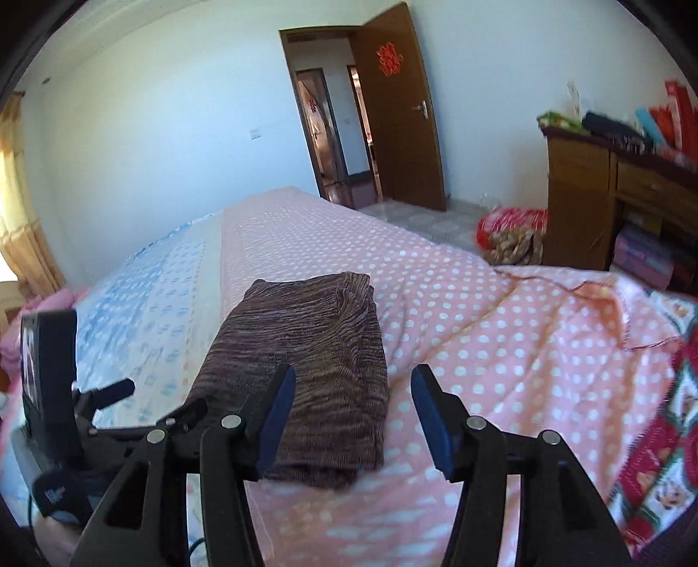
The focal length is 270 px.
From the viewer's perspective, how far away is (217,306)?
0.471 meters

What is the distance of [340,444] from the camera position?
0.159 metres

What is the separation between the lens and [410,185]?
7.990ft

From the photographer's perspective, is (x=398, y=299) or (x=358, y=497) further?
(x=398, y=299)

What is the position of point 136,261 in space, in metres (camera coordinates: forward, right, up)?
(1.081, -1.154, 0.199)

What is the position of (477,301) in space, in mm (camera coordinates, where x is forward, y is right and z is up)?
(333, 169, -3)

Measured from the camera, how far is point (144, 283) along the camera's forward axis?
0.731 meters

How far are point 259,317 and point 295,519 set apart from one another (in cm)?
21.8

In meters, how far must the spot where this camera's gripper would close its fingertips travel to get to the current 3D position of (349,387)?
0.067

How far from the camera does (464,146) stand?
1.713 metres

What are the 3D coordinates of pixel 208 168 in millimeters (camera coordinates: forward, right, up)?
(1847, -1225, 1116)

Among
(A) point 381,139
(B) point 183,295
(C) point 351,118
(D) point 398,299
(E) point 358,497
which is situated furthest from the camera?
(C) point 351,118

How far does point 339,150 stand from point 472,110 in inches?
104.22

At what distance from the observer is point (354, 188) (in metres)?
3.781

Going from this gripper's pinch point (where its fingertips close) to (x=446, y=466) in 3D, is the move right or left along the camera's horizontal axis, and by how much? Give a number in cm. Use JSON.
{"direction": "right", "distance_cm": 2.7}

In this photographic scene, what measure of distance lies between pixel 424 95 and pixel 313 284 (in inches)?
85.90

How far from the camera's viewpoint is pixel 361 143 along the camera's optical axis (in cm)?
383.5

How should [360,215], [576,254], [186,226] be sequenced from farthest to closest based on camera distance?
1. [186,226]
2. [576,254]
3. [360,215]

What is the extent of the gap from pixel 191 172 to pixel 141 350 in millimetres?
2044

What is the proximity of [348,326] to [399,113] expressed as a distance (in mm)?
2493

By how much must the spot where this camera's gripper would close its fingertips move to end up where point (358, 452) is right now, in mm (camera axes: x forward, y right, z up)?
(25, 3, -63)

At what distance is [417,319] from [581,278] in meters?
0.223

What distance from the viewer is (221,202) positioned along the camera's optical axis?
203.0 centimetres

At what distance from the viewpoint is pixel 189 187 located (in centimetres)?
184.1

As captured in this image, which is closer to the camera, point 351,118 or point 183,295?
point 183,295

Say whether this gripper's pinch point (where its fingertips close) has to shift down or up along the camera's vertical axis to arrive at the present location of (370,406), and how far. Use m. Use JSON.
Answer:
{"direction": "down", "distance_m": 0.042}
